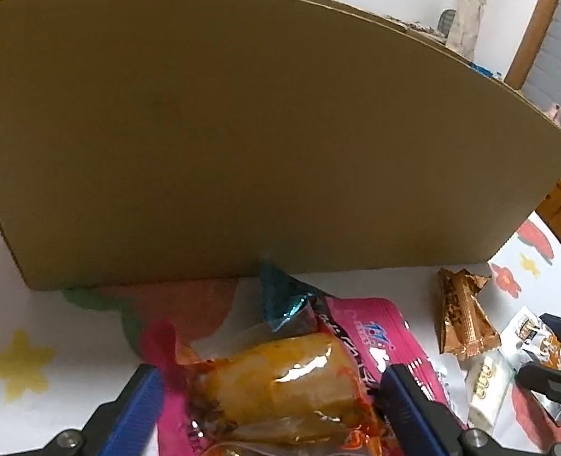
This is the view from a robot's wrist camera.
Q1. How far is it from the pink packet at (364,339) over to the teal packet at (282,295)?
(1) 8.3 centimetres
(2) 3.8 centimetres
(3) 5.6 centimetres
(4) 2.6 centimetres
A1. (2)

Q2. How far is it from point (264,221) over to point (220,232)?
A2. 1.8 centimetres.

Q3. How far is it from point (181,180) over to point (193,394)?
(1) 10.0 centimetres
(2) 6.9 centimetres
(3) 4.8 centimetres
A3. (2)

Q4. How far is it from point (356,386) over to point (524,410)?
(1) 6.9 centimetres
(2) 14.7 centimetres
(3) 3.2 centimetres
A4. (2)

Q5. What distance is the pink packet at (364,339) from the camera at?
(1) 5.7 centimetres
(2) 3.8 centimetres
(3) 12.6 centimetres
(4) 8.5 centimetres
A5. (3)

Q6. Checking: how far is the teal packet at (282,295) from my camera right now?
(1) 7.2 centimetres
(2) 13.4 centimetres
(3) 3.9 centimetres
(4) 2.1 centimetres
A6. (2)

